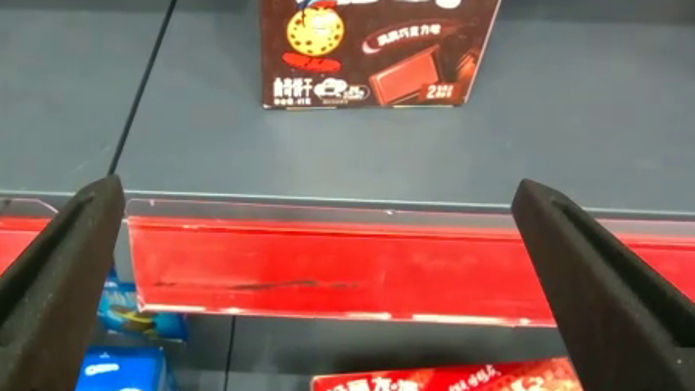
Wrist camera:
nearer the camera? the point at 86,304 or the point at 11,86 The point at 86,304.
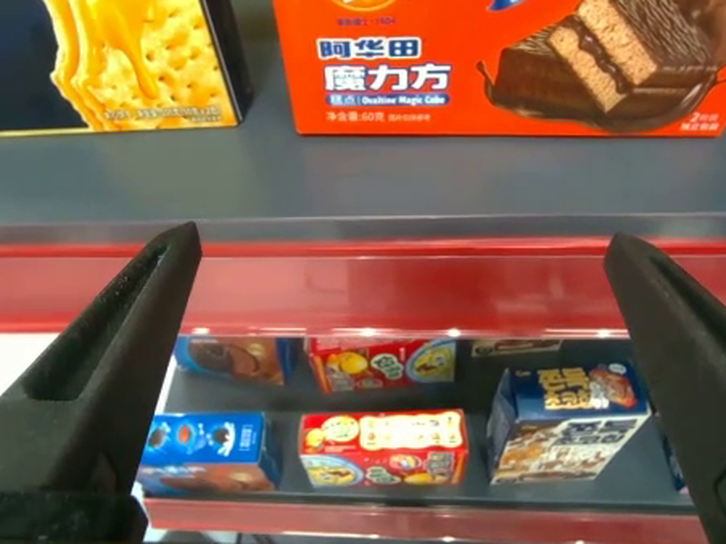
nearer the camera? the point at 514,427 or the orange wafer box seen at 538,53 The orange wafer box seen at 538,53.
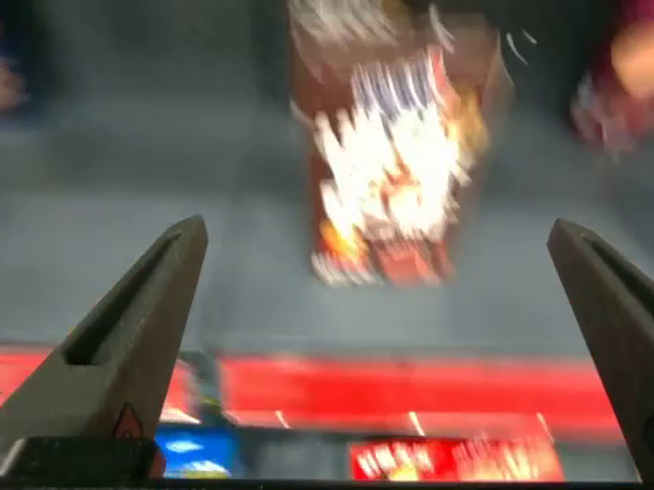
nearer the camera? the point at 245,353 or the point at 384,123 The point at 384,123.
